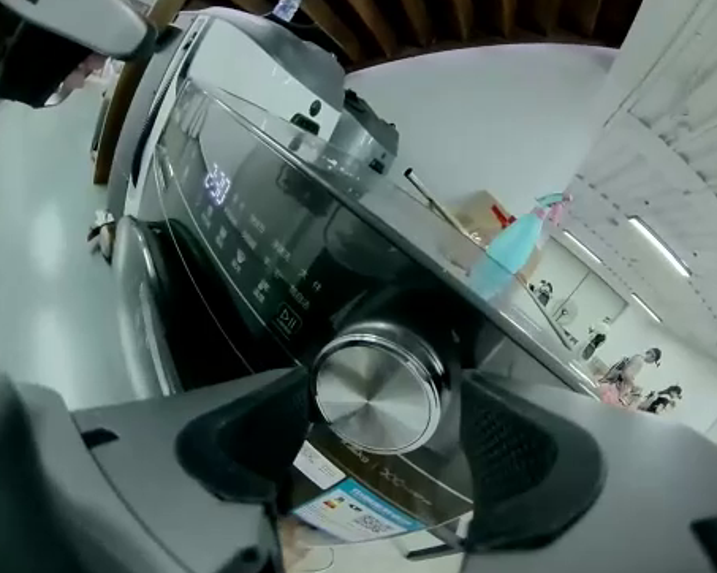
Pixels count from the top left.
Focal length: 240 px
- Need the closer of the point at (x=367, y=219) and the point at (x=355, y=48) to the camera.
- the point at (x=367, y=219)
- Point to the lit control panel, then give the depth in centimeters. If it isn't there, say none.
- (x=220, y=184), 16.0 centimeters
- Need the closer of the point at (x=235, y=223) and the point at (x=255, y=98) to the camera.
- the point at (x=235, y=223)
- Quick sanity check: the washing machine seen at (x=244, y=239) more than 19 centimeters out from the camera? If it isn't there, say none.
- no
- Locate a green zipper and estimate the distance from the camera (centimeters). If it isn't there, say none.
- none
